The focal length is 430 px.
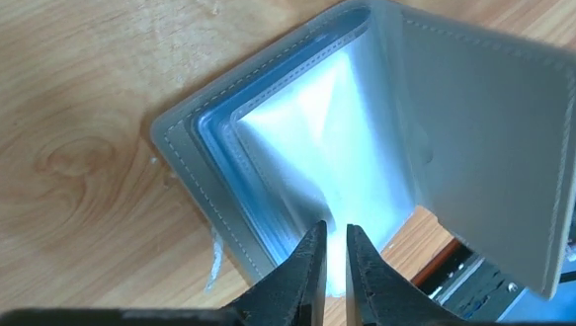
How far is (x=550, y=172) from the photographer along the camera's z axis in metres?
0.108

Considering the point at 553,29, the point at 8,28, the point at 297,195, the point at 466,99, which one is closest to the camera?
the point at 8,28

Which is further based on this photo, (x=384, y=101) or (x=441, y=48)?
(x=384, y=101)

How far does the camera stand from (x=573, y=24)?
0.234m

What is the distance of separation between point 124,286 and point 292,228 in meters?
0.057

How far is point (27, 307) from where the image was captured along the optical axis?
0.411 feet

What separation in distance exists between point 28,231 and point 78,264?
0.017 m

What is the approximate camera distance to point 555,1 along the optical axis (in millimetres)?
214

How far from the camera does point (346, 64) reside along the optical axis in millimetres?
139

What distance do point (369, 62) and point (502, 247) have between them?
0.079 m

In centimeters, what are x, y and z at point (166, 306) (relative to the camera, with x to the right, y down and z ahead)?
(-4.2, 5.0, 15.2)

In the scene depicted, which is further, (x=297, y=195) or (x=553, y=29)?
(x=553, y=29)

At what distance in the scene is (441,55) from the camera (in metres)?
0.124

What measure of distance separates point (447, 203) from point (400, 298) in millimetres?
89

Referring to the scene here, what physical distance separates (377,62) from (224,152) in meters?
0.061

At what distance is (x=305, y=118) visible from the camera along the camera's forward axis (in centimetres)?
13.7

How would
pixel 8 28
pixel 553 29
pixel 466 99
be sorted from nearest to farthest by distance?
pixel 8 28 → pixel 466 99 → pixel 553 29

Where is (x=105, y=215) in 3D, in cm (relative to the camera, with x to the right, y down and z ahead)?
(-5.1, 1.5, 12.7)

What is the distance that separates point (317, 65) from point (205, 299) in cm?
9.4

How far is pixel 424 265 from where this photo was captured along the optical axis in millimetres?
242

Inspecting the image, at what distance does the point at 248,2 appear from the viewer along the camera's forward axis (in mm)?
126

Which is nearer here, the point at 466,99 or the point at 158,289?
the point at 466,99

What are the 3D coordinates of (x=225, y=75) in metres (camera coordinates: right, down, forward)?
(-0.018, -0.025, 0.129)
